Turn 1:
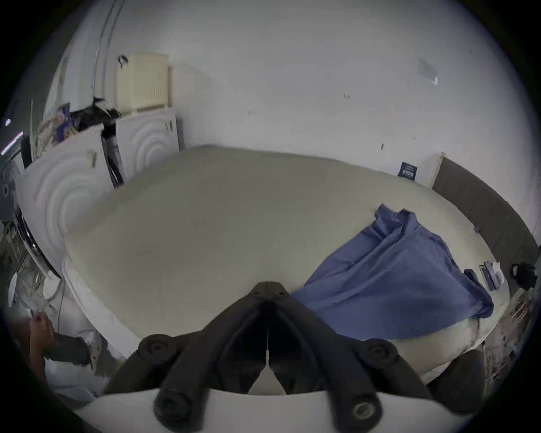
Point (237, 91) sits 89 cm from the camera.
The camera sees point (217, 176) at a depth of 62 cm.
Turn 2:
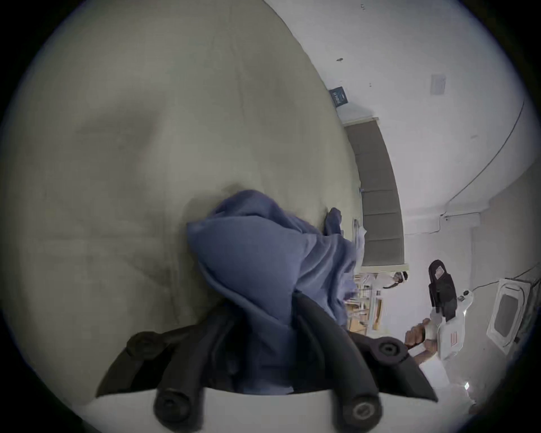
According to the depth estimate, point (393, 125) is 104 cm from the camera.
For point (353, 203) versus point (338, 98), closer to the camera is point (353, 203).
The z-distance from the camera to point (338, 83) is 79 cm.
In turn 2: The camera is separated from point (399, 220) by 79 cm.
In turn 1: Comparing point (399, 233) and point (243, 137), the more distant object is point (243, 137).
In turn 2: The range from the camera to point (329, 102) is 70 cm.
